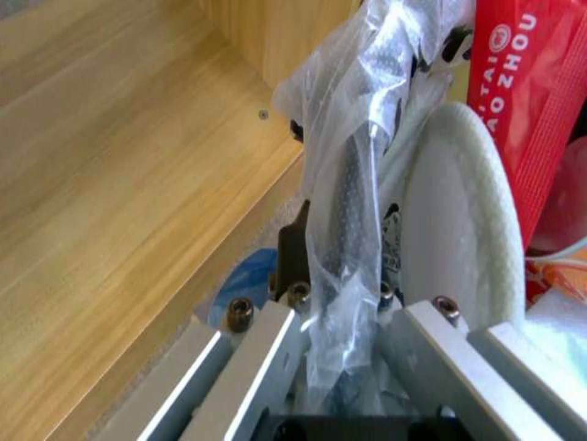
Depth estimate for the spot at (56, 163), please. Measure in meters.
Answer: 0.346m
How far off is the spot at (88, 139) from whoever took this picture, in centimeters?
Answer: 36.1cm
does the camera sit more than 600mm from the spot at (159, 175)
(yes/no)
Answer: no
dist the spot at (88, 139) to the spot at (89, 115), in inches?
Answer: 1.1in
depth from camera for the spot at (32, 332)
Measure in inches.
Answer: 11.4in
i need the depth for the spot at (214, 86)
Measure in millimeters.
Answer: 415mm
